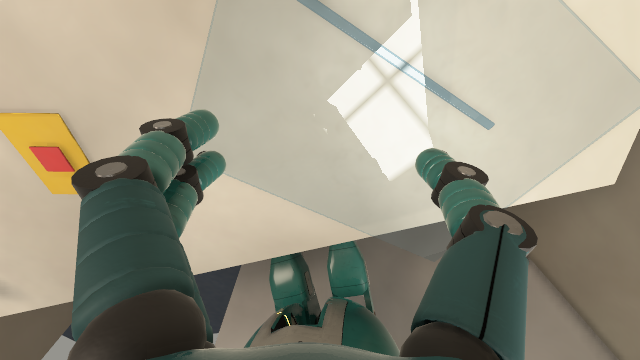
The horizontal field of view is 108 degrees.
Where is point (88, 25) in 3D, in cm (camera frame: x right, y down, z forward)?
(-24.1, -16.1, 24.3)

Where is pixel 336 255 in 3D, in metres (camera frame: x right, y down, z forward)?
(0.048, 0.220, 0.679)

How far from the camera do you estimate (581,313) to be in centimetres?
66.2

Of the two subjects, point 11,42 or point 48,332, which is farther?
point 48,332

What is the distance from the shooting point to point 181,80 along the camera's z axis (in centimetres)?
27.2

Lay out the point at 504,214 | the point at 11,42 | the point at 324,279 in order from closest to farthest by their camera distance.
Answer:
the point at 504,214
the point at 11,42
the point at 324,279

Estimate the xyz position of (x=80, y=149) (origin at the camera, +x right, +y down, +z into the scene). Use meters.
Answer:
(-0.331, -0.042, 0.322)

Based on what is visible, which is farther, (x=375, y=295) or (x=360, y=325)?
(x=375, y=295)

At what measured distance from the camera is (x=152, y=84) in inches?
10.82

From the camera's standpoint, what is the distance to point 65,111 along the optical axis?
29.4cm

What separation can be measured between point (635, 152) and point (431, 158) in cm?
60.8

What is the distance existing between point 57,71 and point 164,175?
1.105ft

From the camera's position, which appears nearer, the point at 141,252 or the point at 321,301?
the point at 141,252

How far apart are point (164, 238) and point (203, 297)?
2194mm

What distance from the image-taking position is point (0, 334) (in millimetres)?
1317

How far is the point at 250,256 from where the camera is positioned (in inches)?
17.79

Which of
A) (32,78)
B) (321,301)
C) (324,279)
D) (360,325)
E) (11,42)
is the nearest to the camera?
(11,42)

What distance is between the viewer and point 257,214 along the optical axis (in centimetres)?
39.0

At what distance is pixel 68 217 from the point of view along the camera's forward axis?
39.8 cm

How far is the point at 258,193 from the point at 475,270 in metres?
0.334

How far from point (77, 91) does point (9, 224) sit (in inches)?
13.36

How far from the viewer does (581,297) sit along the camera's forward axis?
646 millimetres

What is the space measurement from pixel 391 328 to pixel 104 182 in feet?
3.100
